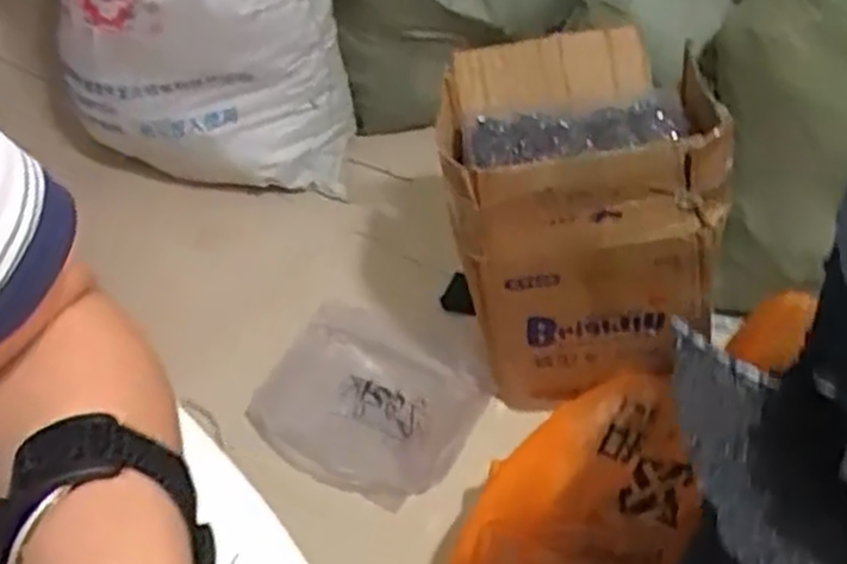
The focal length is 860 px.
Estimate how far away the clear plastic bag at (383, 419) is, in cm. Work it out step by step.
Edges: (280, 358), (454, 463)
Physical size ≈ 29.2 cm
Size in pixels = sqrt((454 - 280)^2 + (463 - 358)^2) = 203 px
Depth = focal length * physical size / size in pixels = 860 * 29.2 / 203 = 123.7 cm
